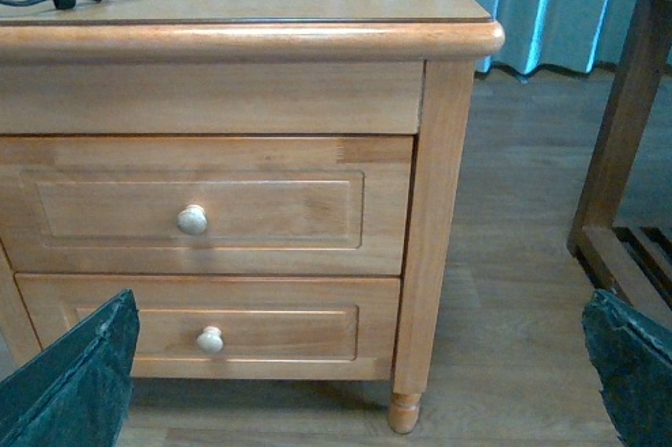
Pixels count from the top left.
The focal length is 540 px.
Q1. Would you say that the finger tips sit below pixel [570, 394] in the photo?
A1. No.

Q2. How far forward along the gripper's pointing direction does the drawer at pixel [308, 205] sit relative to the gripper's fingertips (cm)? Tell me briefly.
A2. Approximately 32.0 centimeters.

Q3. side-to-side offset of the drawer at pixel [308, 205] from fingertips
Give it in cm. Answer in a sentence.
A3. My estimate is 0.9 centimeters left.

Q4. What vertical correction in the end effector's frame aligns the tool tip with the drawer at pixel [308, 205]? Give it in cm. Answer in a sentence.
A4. Shift 18.3 centimeters down.

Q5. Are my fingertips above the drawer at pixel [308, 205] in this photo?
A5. No.

